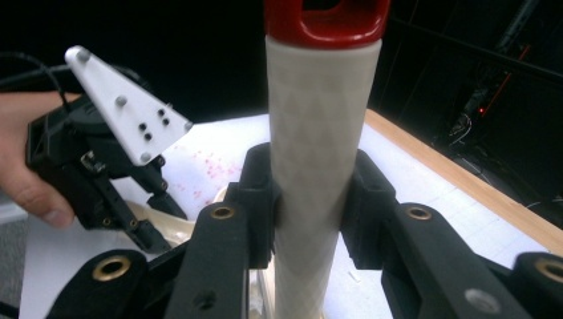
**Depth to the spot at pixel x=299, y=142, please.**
The camera sees the spot at pixel x=299, y=142 at a depth of 7.2 cm.

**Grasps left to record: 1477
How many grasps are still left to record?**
There are 1477 grasps left to record.

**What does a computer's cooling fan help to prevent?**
It helps to prevent the computer's parts from overheating.

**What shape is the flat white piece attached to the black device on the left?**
It is roughly triangular.

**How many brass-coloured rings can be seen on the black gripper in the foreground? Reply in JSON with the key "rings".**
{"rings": 4}

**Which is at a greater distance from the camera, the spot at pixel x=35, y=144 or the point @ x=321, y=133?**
Between the spot at pixel x=35, y=144 and the point @ x=321, y=133, the greater distance from the camera belongs to the spot at pixel x=35, y=144.

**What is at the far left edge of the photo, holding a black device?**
It is a person's hand.

